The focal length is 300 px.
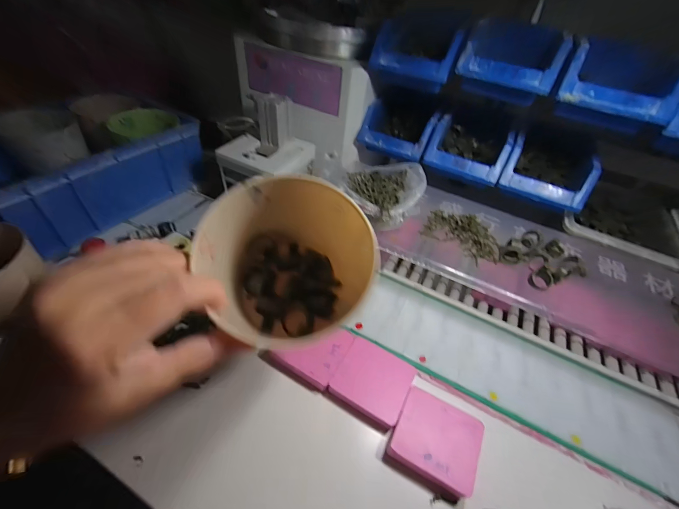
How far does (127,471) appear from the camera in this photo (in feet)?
0.990

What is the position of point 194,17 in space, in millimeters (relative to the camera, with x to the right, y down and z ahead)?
(-406, -662, 842)

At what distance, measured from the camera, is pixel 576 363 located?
1.391ft

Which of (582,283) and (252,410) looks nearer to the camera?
(252,410)

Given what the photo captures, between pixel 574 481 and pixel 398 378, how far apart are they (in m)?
0.214

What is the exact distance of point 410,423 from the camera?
1.112ft

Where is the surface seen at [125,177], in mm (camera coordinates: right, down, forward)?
(-358, -129, 506)

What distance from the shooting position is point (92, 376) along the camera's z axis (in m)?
0.131

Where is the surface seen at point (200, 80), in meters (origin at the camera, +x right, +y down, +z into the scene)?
(-0.418, -0.524, 0.910)

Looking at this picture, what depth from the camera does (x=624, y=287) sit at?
1.353ft

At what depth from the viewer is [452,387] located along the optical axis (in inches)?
15.43

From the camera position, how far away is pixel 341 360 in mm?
385

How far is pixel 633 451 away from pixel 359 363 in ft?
1.096

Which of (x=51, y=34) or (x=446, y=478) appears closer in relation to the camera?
(x=446, y=478)

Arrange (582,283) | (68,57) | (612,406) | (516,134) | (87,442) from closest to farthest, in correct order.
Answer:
(87,442), (612,406), (582,283), (516,134), (68,57)

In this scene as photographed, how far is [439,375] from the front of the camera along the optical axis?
404 mm

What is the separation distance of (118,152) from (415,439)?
587mm

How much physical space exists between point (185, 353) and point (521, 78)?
0.494 m

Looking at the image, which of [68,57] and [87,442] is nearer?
[87,442]

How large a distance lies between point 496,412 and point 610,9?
2.800ft

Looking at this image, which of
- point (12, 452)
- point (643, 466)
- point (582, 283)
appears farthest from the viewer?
point (582, 283)

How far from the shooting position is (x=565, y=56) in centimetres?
38.3

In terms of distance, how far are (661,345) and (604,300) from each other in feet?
0.246
